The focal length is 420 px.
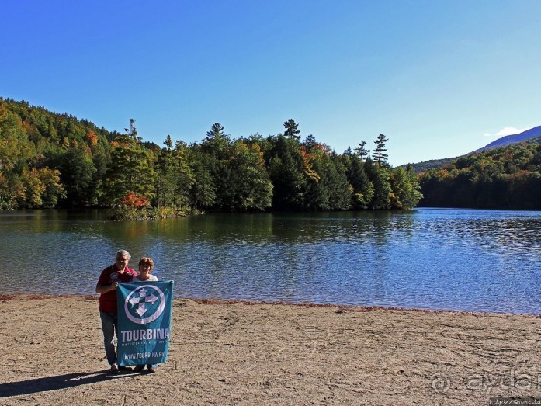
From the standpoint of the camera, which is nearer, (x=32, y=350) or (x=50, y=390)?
(x=50, y=390)

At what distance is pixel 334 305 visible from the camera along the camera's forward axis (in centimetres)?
1230

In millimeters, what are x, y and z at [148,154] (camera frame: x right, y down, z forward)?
(-17170, -6767, 59332)

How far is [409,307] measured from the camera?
507 inches

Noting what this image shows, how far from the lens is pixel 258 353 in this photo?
24.2 feet

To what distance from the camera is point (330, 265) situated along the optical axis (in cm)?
2077

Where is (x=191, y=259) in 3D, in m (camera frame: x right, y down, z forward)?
(-4.11, 2.94, 21.90)

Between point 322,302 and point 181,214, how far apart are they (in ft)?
181

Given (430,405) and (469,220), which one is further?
(469,220)

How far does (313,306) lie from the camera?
1195 centimetres

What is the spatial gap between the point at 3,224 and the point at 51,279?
1336 inches

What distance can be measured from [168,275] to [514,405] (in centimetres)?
1435

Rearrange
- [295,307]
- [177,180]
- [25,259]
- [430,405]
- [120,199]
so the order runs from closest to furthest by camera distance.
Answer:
[430,405] → [295,307] → [25,259] → [120,199] → [177,180]

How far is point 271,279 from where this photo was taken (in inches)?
669

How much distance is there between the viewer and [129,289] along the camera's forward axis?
602 cm

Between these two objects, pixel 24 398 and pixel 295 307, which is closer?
pixel 24 398

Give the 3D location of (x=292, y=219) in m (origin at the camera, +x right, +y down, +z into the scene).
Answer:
(3.18, 2.41, 62.68)

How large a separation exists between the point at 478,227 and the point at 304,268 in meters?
34.7

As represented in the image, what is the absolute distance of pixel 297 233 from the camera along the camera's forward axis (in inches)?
1527

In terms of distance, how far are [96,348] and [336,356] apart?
433 centimetres

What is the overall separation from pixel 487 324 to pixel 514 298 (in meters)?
5.38

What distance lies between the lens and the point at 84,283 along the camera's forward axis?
1589 centimetres

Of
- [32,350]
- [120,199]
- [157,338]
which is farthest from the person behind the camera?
[120,199]
